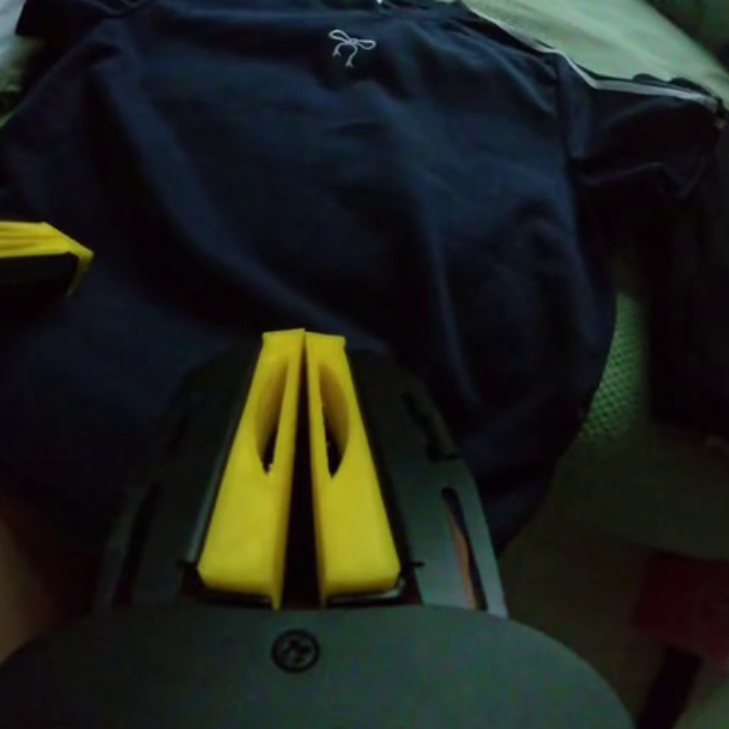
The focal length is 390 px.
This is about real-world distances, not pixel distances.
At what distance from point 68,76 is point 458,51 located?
0.34m

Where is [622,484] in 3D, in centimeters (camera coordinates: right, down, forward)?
(18.4, 8.3, 24.1)

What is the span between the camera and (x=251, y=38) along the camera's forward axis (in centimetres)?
25.4

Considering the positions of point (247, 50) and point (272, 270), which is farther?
point (247, 50)

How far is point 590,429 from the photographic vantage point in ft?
0.80

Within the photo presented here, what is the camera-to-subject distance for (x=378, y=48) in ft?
0.89

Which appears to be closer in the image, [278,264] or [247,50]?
[278,264]

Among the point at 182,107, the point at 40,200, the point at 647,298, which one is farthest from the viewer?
the point at 647,298

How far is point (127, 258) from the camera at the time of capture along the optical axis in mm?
197

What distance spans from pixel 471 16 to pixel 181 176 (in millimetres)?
360

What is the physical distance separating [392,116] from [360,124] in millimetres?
29

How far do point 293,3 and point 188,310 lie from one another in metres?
0.33

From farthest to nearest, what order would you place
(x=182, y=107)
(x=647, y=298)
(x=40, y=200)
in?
(x=647, y=298), (x=182, y=107), (x=40, y=200)

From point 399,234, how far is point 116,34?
0.30m

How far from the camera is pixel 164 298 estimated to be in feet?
0.65

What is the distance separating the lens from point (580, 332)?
0.749 feet

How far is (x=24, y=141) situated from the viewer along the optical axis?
190 millimetres

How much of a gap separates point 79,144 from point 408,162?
9.05 inches

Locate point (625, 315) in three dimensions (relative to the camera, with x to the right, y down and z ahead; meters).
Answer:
(0.199, -0.035, 0.265)

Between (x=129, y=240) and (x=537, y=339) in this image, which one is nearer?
(x=129, y=240)

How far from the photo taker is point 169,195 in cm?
20.8

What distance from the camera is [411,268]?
22.4 cm

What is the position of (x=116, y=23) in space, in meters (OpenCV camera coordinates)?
(-0.200, -0.293, 0.212)
